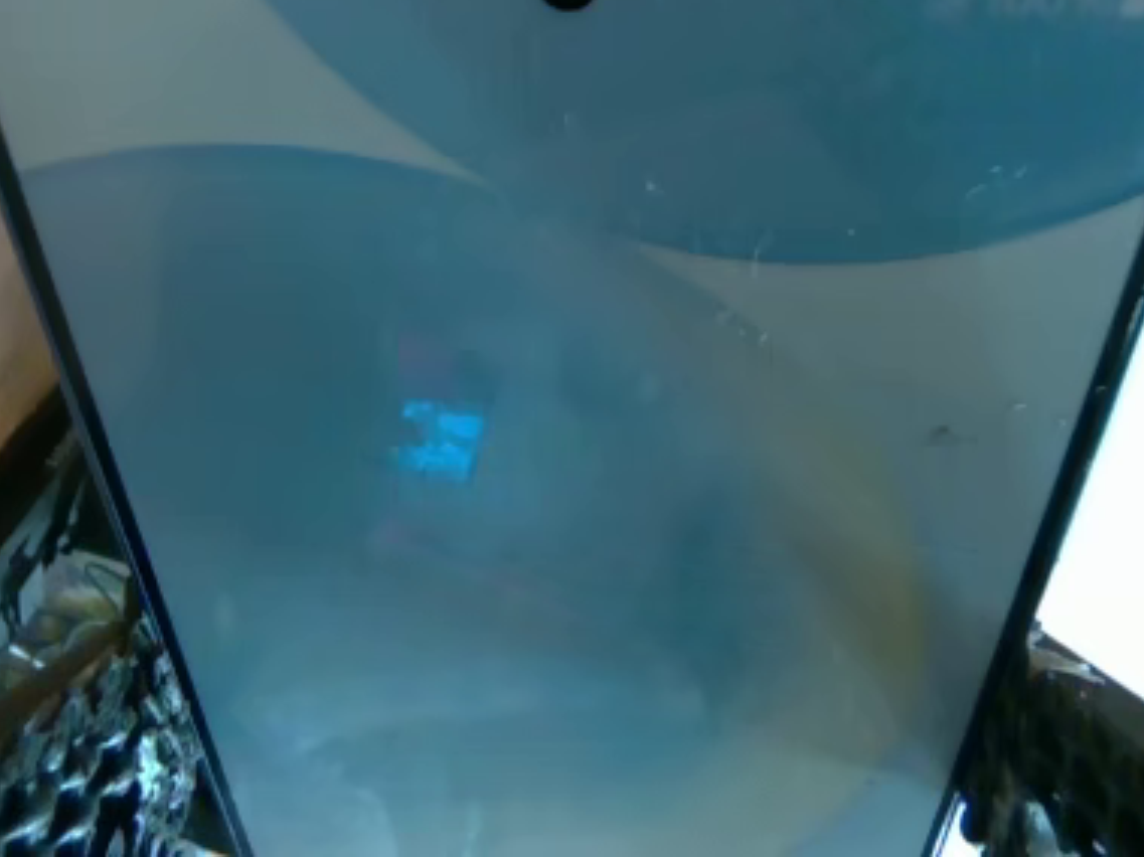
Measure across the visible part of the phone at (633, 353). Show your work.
True span ≈ 7.5 cm
Endpoints: (55, 353), (1124, 353)
Apparent span = 1124 − 55 = 1069 px
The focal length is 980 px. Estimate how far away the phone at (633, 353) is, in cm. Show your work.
Depth = focal length × true span ÷ apparent span = 980 × 7.5 ÷ 1069 = 6.9 cm
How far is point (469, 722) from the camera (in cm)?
8.7
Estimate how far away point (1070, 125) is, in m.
0.059
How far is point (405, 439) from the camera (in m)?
0.073
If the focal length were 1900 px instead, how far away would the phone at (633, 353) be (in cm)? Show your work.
Depth = focal length × true span ÷ apparent span = 1900 × 7.5 ÷ 1069 = 13.3 cm
